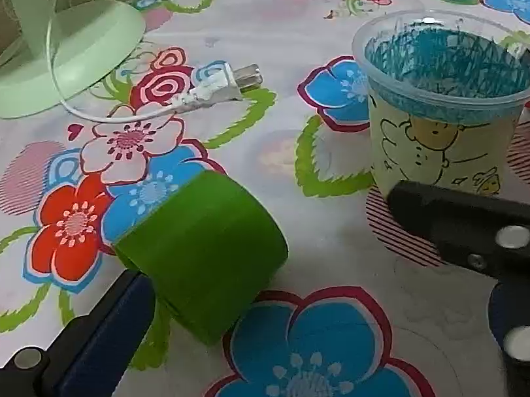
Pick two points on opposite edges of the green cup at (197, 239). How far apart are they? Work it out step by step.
Actual size ≈ 4.8 cm
Opposite edges: (163, 202), (253, 300)
Apparent size = √((253 − 163)² + (300 − 202)²) = 133 px
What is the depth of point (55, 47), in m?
0.27
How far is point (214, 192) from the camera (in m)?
0.14
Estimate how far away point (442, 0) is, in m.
0.34
